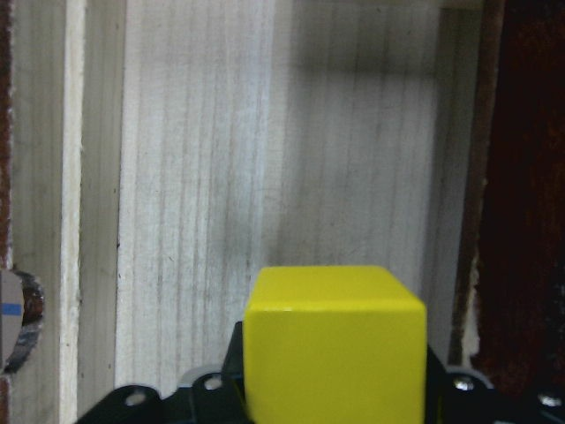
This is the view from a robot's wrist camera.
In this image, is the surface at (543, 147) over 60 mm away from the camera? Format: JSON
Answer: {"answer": true}
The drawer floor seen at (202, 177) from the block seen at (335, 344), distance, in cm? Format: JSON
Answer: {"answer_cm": 12.6}
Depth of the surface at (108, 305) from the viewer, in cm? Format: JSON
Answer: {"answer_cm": 21.0}
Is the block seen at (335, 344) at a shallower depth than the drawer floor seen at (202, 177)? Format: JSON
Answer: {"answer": true}
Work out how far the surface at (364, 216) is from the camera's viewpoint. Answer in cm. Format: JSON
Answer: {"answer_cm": 21.5}
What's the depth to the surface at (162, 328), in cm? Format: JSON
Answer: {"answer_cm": 22.1}
